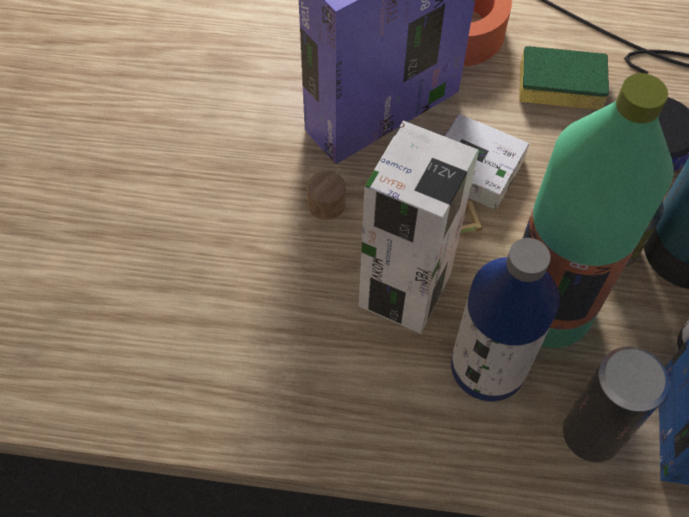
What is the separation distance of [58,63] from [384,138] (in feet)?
1.252

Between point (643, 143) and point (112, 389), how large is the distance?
50.3 cm

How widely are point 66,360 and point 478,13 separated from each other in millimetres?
610

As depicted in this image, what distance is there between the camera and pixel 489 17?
3.215ft

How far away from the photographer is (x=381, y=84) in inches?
34.46

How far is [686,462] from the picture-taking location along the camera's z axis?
0.721 metres

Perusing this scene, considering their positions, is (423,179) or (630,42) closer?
(423,179)

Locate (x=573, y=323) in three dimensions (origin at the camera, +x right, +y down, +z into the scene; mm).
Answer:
(203, 58, 787)

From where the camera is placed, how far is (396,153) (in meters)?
0.693

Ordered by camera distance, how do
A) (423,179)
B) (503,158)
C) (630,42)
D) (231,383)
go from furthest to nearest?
(630,42), (503,158), (231,383), (423,179)

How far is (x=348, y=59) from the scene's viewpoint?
2.660ft

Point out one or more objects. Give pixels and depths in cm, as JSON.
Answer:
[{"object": "bottle", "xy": [600, 201], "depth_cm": 62.9}, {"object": "sponge", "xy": [564, 77], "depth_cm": 96.3}]

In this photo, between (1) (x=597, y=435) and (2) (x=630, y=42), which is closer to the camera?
(1) (x=597, y=435)

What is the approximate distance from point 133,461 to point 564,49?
62.8 centimetres

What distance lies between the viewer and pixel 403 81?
0.898m

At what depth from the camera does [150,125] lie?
0.961 meters

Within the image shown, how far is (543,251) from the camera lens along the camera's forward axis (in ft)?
2.129

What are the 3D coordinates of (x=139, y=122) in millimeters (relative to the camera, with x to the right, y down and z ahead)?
(-223, -147, 962)
